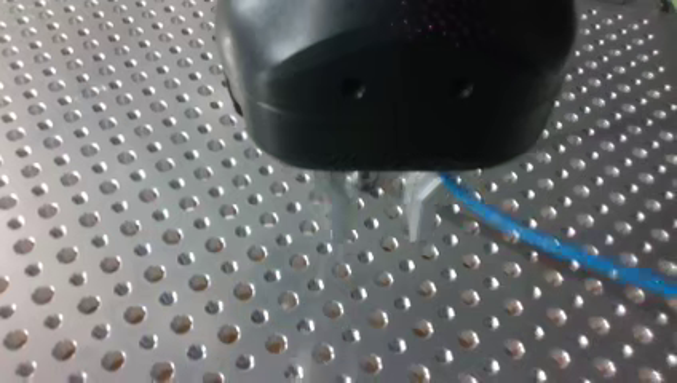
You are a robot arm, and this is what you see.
Point (195, 155) or point (580, 353): which one is farther away from the camera?
Point (195, 155)

Point (165, 69) or point (631, 326), farther from camera?
Point (165, 69)

Would point (511, 348) be more than 340 millimeters from the camera in this shot?
Nope

Tell me how far into the scene point (452, 222) sits, measured from the camera.
248 millimeters

Tell me the distance from the camera to point (324, 243).
234 millimeters

How far are point (324, 243) and point (165, 69) from each other?
154 millimeters

